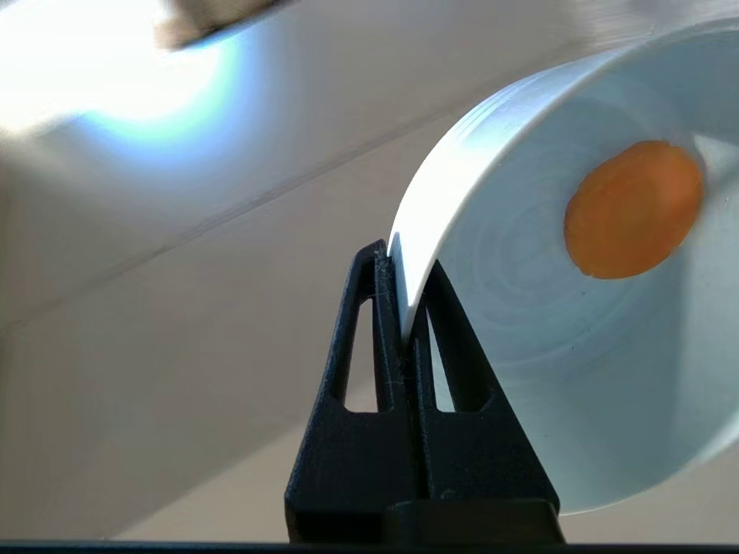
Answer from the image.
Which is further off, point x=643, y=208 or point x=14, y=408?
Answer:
point x=14, y=408
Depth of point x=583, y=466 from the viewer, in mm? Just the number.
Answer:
166
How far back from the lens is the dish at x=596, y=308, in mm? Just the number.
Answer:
184
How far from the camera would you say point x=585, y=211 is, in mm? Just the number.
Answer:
162
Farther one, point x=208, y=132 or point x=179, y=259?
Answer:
point x=208, y=132
